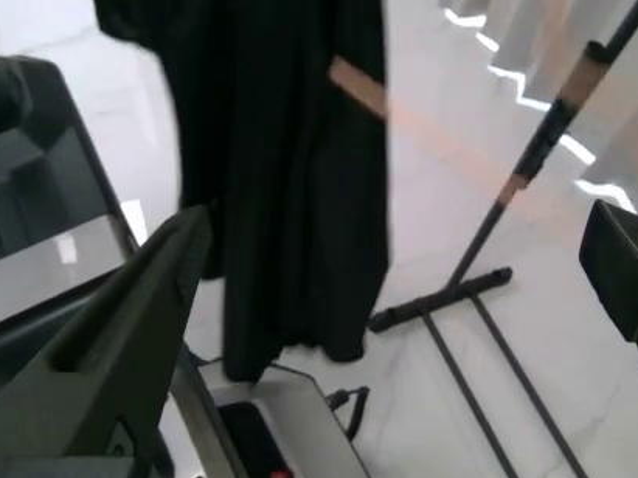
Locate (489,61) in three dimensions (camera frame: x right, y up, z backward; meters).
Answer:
(0.597, 0.622, -1.702)

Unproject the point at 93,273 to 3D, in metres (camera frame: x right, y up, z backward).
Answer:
(-0.164, -0.026, -0.383)

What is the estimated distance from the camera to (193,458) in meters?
0.34

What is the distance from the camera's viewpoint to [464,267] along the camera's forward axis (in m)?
1.08

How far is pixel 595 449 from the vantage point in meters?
1.06

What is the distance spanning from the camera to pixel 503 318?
1205 mm

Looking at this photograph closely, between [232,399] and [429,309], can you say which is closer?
[232,399]

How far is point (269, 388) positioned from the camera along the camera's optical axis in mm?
839

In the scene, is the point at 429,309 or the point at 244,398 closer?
the point at 244,398

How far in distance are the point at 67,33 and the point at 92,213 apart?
143.2 cm

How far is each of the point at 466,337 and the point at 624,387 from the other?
39.0 centimetres

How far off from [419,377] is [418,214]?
17.56 inches

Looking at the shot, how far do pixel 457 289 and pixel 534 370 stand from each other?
25.8cm

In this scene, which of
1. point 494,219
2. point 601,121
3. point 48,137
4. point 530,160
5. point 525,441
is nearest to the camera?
point 48,137

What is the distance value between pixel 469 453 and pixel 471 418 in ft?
0.24

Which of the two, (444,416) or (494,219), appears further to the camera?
(444,416)

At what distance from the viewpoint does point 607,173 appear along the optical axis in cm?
138.4

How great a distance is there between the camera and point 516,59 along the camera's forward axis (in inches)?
63.75

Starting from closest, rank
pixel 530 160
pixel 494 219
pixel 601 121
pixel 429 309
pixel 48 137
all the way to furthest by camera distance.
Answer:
pixel 48 137 → pixel 530 160 → pixel 494 219 → pixel 429 309 → pixel 601 121

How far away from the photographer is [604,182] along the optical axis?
4.593 feet

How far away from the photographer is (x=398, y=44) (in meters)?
1.71

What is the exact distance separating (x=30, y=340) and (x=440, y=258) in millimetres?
1048

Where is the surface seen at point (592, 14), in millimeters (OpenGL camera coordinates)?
(740, 609, -1287)
